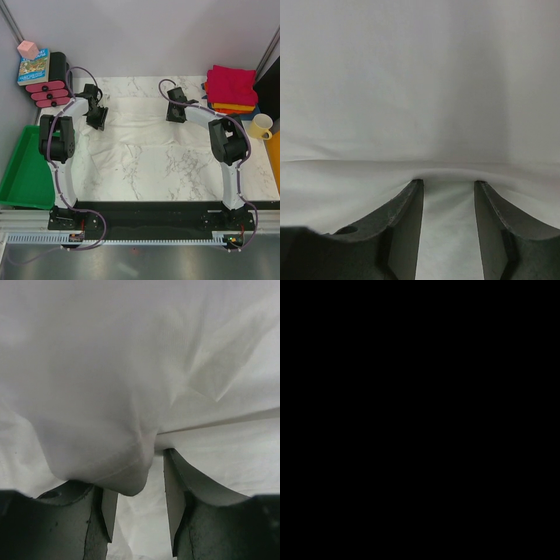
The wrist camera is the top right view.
Q1. Depth of the cloth near column 453, row 124 from the viewer? No need to be exact.
A1. 14 centimeters

Q2. Is the gripper lined up with the cloth near column 453, row 124 to within 1.4 centimeters? Answer yes or no.
A2. no

